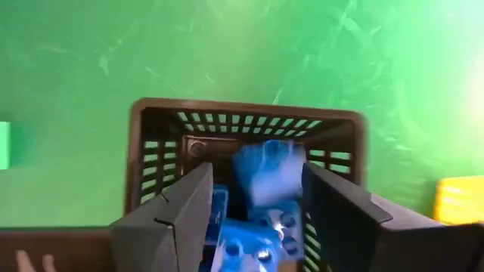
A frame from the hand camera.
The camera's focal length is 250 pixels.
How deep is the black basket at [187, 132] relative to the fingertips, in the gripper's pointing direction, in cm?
4.8 centimeters
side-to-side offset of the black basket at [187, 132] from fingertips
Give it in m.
0.044 meters left
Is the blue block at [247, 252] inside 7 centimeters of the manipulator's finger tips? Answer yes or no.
yes
